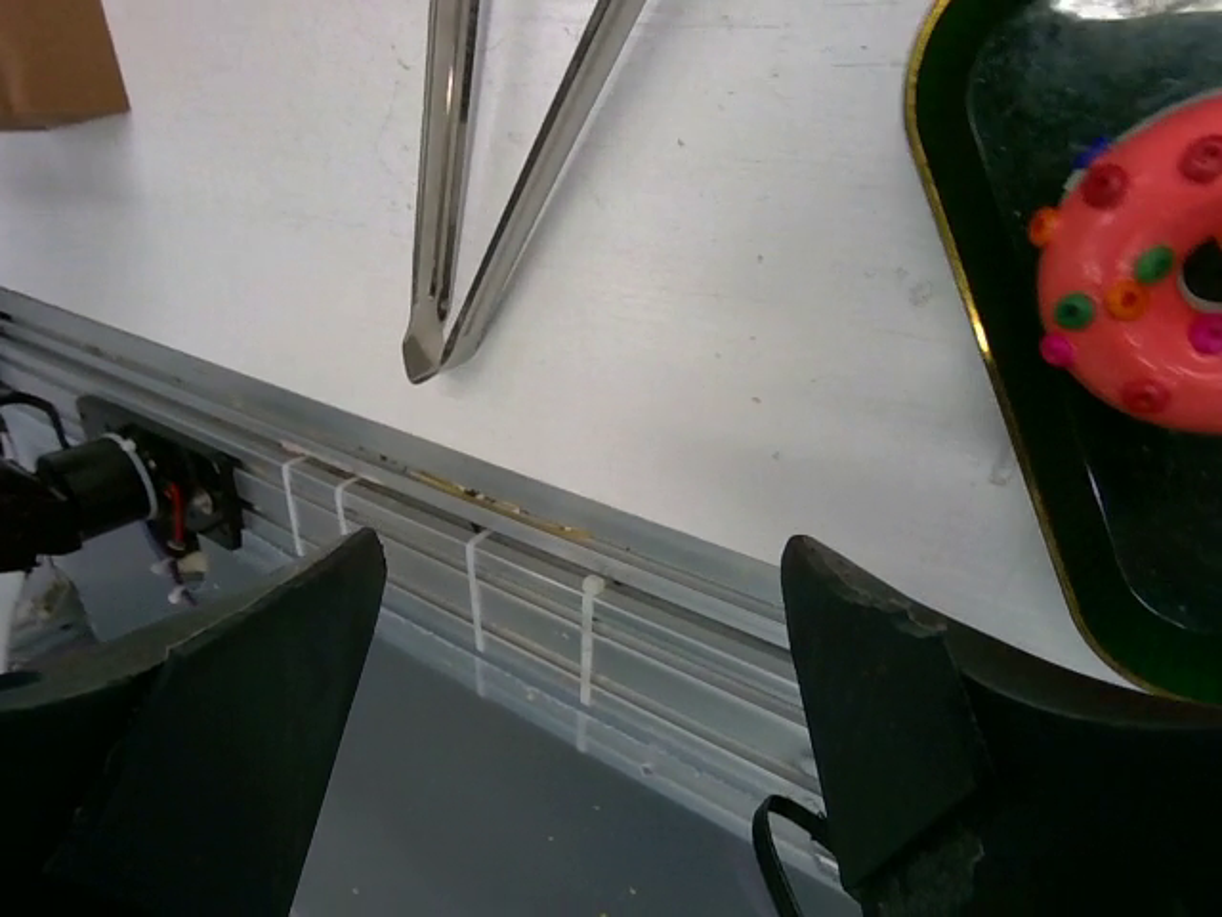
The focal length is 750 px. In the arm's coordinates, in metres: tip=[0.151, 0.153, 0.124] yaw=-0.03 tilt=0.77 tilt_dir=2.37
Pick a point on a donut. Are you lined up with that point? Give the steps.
Donut: pixel (1142, 285)
Where the gripper would land, going straight down: (802, 411)
Error right in the image ≈ 0.080 m
Error up in the image ≈ 0.051 m
Image right, in the arm's axes = (cos(yaw), sin(yaw)) = (cos(-0.03), sin(-0.03)) = (1.000, -0.030)
Image up, in the arm's axes = (-sin(yaw), cos(yaw)) = (0.030, 1.000)
Move = error right * image right + error up * image up = 0.080 * (1.000, -0.030) + 0.051 * (0.030, 1.000) = (0.082, 0.049) m
Goal = tip + move = (0.151, 0.153) + (0.082, 0.049) = (0.233, 0.202) m
Length of the move = sqrt(0.082^2 + 0.049^2) = 0.096 m
Lined up (within 0.02 m)? 0.096 >= 0.02, so no
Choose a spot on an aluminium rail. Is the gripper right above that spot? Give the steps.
Aluminium rail: pixel (573, 554)
Where the gripper would land, going straight down: (802, 411)
Error right in the image ≈ -0.097 m
Error up in the image ≈ -0.086 m
Image right, in the arm's axes = (cos(yaw), sin(yaw)) = (cos(-0.03), sin(-0.03)) = (1.000, -0.030)
Image up, in the arm's axes = (-sin(yaw), cos(yaw)) = (0.030, 1.000)
Move = error right * image right + error up * image up = -0.097 * (1.000, -0.030) + (-0.086) * (0.030, 1.000) = (-0.100, -0.083) m
Goal = tip + move = (0.151, 0.153) + (-0.100, -0.083) = (0.051, 0.070) m
Length of the move = sqrt((-0.100)^2 + (-0.083)^2) = 0.130 m
Lined up (within 0.02 m)? 0.130 >= 0.02, so no
